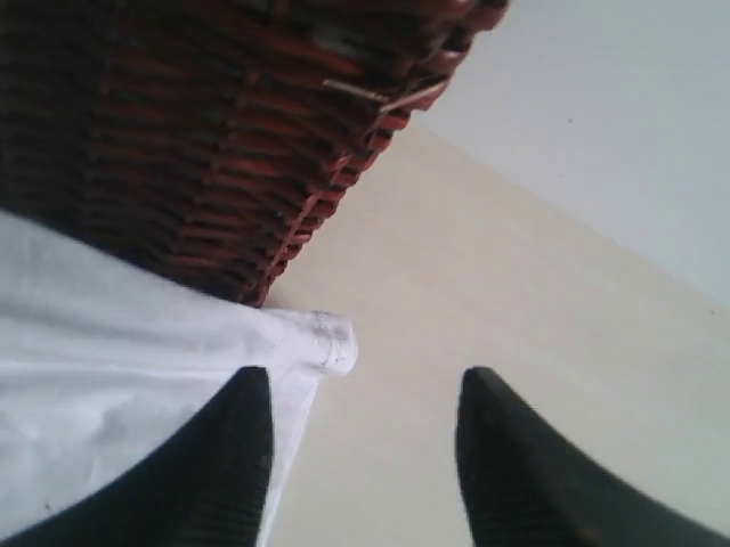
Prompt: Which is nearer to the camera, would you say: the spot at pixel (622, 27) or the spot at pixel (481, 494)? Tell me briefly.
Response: the spot at pixel (481, 494)

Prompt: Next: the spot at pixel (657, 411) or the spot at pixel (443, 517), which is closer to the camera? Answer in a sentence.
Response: The spot at pixel (443, 517) is nearer the lens.

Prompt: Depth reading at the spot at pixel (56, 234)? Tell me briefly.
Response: 28.7 cm, roughly.

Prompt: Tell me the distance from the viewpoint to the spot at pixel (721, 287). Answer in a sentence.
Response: That's 53.3 cm.

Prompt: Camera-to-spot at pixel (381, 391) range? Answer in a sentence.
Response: I'd say 35.2 cm.

